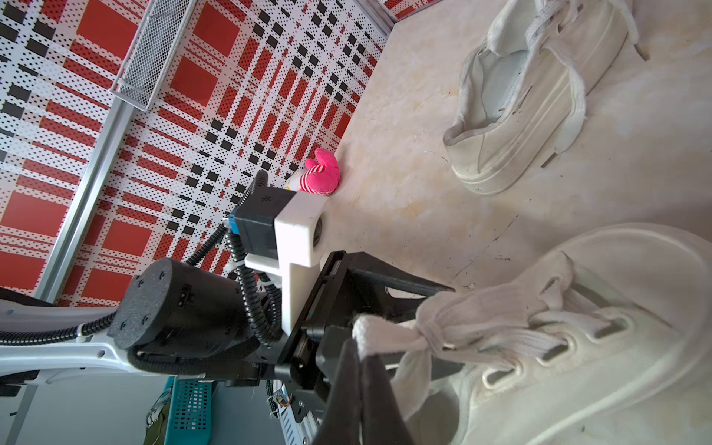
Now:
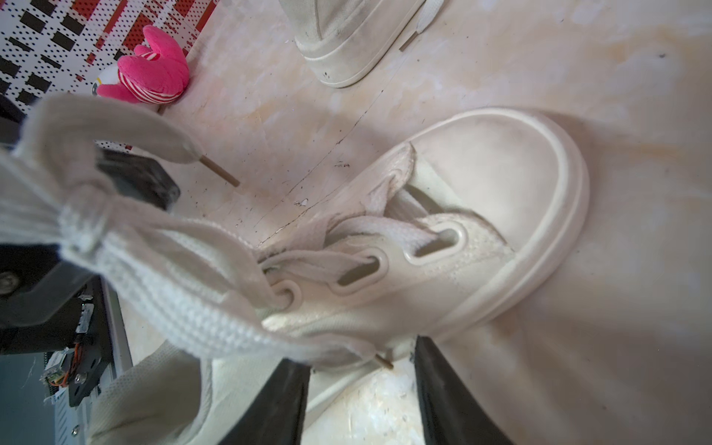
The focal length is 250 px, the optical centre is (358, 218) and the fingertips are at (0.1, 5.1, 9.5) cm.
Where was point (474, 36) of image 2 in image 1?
[616, 158]
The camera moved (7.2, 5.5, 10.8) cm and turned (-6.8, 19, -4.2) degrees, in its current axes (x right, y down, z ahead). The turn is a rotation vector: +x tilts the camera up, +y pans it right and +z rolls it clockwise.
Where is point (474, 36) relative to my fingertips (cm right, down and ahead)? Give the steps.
Same point in image 1: (616, 158)
Lens distortion: small
Corrected for the turn = (616, 158) rotated by (6.8, -19, 4.2) degrees = (493, 156)
Shift in y = 156 − 36 = 120 px
Pixels from centre = 156 − 218 = -62 px
Depth = (focal length × move down − pixels from centre × move ahead) ÷ shift = (250 × 5.5 − (-62) × 10.8) ÷ 120 = (1375 − (-669.6)) ÷ 120 = 2044.6 ÷ 120 = 17.0 cm
Right of the camera ≈ 8.0 cm
Down from the camera ≈ -11.6 cm
Offset = (right, down, depth) − fingertips = (8.0, -11.6, 17.0) − (0.1, 5.1, 9.5) = (7.9, -16.7, 7.5) cm
Between the fingers? no
